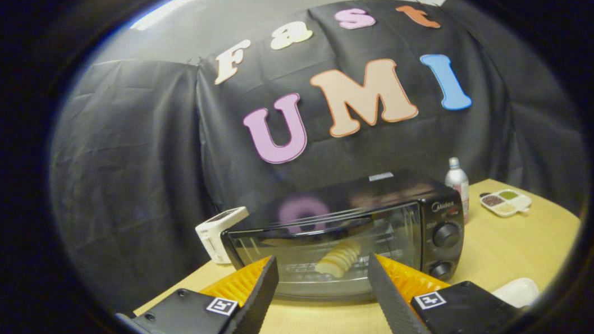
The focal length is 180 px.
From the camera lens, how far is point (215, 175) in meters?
0.91

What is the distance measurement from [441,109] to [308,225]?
2.315 feet

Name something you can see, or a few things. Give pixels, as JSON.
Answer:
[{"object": "table", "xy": [498, 245]}]

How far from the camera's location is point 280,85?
2.458 feet

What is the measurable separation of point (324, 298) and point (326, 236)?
16.2cm

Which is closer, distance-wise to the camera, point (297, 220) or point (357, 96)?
point (297, 220)

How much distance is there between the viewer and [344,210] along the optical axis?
0.20m

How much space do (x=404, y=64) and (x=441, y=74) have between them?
16.5cm

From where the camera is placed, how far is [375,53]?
57.2cm

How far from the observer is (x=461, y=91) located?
452 millimetres

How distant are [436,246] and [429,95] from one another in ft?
2.18

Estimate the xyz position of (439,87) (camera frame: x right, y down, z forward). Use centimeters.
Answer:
(53.3, -38.7, 49.6)

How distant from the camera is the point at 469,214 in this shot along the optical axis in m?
0.33

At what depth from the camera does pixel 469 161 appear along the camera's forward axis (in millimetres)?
488

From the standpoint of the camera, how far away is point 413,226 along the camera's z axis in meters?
0.16

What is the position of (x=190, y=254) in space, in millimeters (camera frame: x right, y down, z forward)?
(-539, 455, 684)

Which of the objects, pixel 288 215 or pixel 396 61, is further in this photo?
pixel 396 61

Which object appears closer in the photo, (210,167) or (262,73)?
(262,73)
